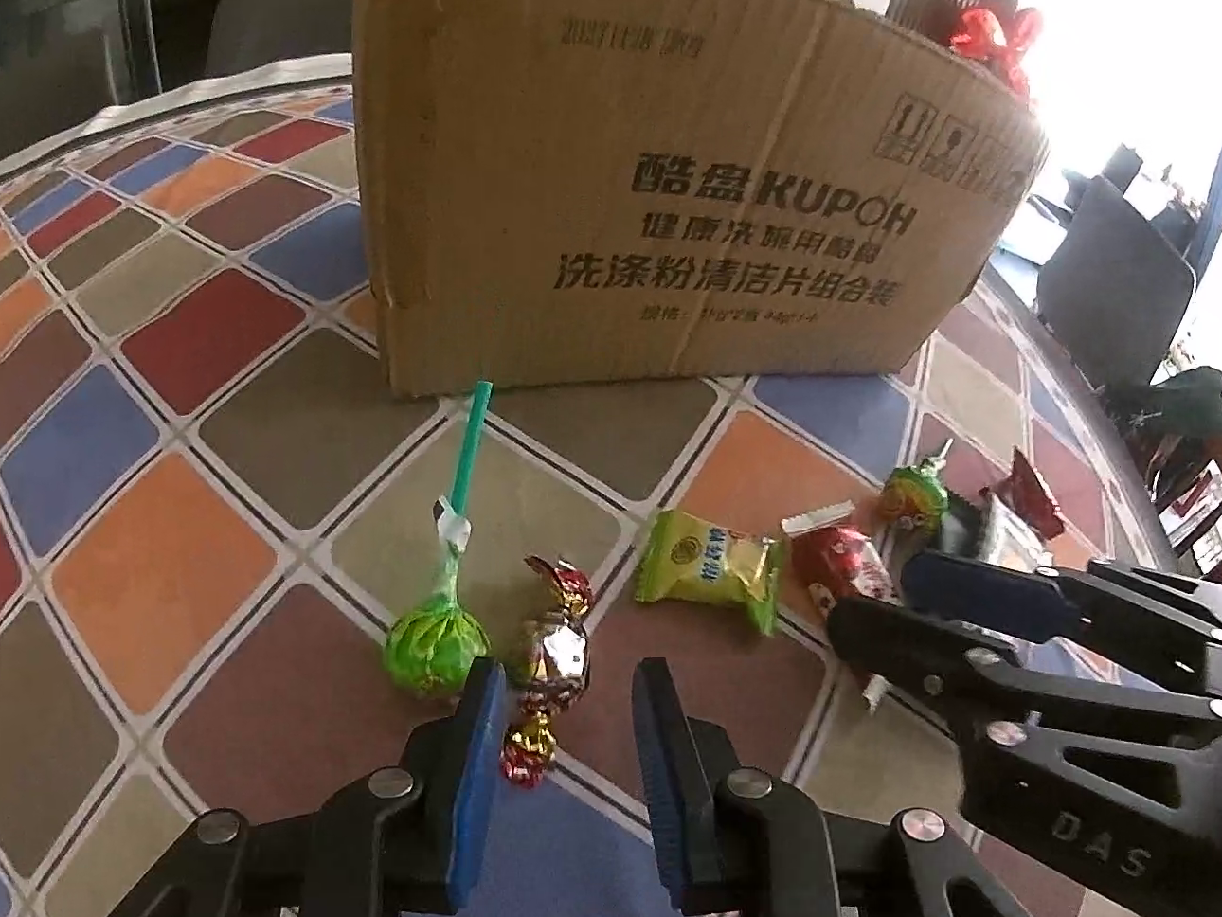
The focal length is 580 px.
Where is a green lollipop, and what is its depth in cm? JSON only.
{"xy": [435, 641], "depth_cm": 12.8}
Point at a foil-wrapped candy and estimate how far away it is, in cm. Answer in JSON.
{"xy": [551, 667], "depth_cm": 13.2}
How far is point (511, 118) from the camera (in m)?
0.107
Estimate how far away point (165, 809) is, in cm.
11.4
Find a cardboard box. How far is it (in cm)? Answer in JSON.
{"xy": [630, 158], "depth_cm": 12.2}
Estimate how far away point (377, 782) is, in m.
0.075
